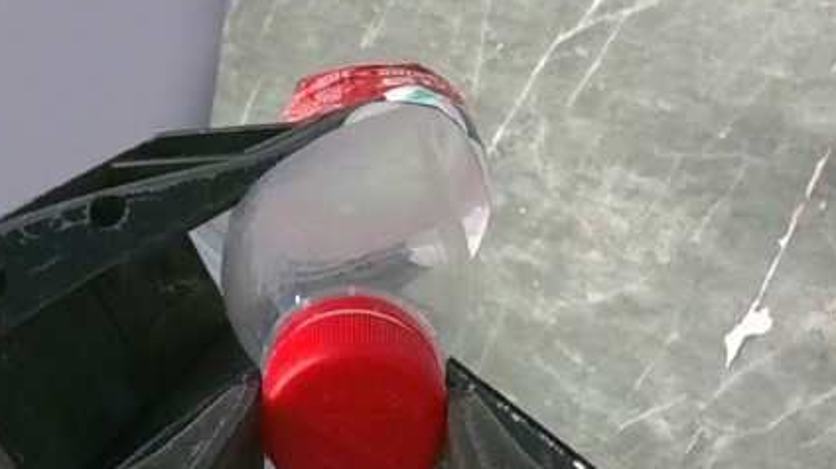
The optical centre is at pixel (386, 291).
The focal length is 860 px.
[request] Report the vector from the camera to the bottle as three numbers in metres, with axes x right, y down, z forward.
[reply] (-0.007, -0.015, 0.205)
